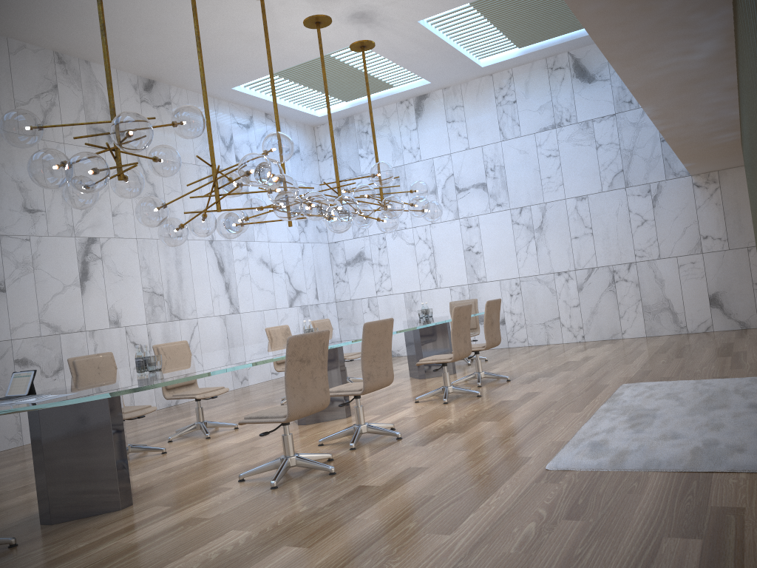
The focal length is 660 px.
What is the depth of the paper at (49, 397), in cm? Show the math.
Edge pixels: (20, 400), (72, 393)
Actual size: about 29.8 cm
Size in pixels = sqrt((72 - 20)^2 + (400 - 393)^2) = 52 px
Distance from the camera = focal length * actual size / size in pixels = 660 * 29.8 / 52 = 378.2 cm
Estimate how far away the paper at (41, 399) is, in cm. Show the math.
Edge pixels: (9, 402), (73, 393)
Actual size: about 37.3 cm
Size in pixels = sqrt((73 - 9)^2 + (402 - 393)^2) = 65 px
Distance from the camera = focal length * actual size / size in pixels = 660 * 37.3 / 65 = 378.7 cm
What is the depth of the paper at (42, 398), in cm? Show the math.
Edge pixels: (4, 402), (72, 393)
Actual size: about 39.7 cm
Size in pixels = sqrt((72 - 4)^2 + (402 - 393)^2) = 69 px
Distance from the camera = focal length * actual size / size in pixels = 660 * 39.7 / 69 = 379.7 cm
